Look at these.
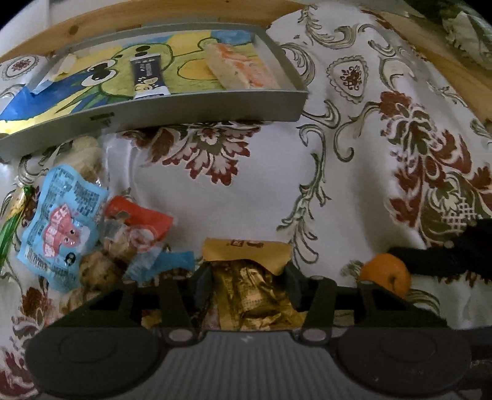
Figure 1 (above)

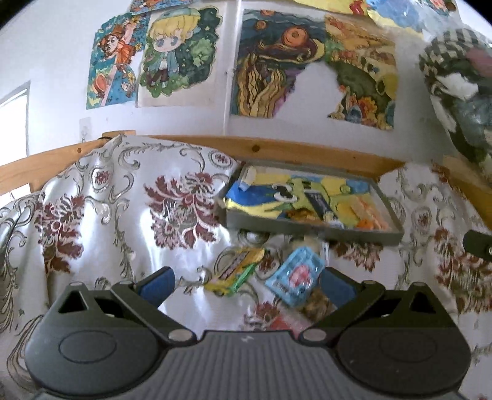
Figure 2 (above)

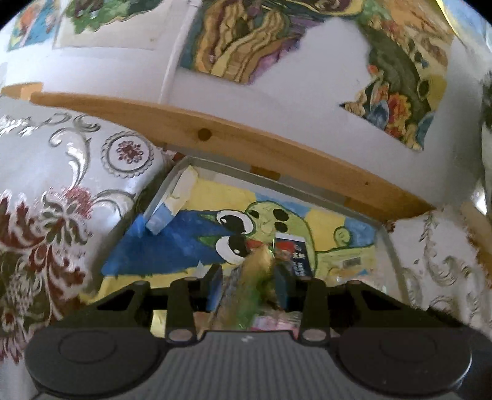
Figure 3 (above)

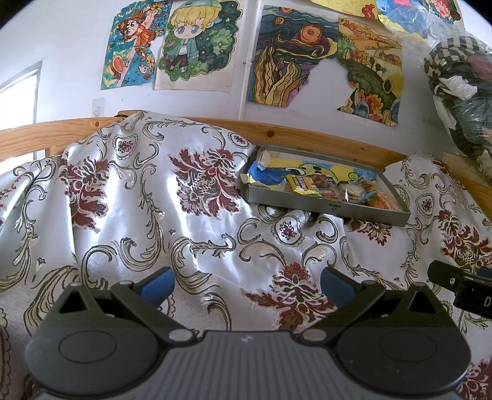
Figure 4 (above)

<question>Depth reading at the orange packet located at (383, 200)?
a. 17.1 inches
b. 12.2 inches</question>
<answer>a</answer>
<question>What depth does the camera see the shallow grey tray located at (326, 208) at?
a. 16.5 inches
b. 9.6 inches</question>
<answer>a</answer>
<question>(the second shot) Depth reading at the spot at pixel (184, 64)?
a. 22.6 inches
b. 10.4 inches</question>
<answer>a</answer>
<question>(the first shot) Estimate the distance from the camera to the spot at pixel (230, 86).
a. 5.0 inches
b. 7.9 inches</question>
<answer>b</answer>
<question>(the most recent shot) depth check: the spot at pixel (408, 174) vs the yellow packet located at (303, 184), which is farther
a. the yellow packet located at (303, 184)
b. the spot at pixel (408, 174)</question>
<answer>b</answer>
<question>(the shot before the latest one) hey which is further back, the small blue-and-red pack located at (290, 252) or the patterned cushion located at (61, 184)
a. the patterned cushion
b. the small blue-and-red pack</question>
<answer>b</answer>
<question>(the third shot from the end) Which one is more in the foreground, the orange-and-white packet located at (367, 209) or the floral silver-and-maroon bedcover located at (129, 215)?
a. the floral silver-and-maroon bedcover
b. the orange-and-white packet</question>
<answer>a</answer>
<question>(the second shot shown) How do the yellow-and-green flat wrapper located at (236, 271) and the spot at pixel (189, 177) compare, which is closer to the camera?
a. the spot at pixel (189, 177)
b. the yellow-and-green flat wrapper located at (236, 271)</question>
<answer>b</answer>
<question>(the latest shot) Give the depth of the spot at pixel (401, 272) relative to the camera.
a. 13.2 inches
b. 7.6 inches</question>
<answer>a</answer>
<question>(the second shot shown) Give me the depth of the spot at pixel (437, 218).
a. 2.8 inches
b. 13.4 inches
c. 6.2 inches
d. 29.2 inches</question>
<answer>b</answer>
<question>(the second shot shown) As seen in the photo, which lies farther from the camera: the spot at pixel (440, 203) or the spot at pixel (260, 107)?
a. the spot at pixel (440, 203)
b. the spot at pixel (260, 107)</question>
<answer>b</answer>
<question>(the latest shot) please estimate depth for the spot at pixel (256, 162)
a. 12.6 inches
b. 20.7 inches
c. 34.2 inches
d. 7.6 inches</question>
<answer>b</answer>
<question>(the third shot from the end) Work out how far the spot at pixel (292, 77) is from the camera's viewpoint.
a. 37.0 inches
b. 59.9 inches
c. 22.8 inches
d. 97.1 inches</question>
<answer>c</answer>
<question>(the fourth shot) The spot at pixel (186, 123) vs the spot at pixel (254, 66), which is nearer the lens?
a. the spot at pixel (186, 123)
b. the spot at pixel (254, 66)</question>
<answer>a</answer>
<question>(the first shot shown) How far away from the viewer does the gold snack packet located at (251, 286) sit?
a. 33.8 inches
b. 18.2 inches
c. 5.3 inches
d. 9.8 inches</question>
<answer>c</answer>
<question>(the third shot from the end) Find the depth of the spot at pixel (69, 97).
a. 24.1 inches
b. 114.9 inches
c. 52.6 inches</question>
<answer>a</answer>
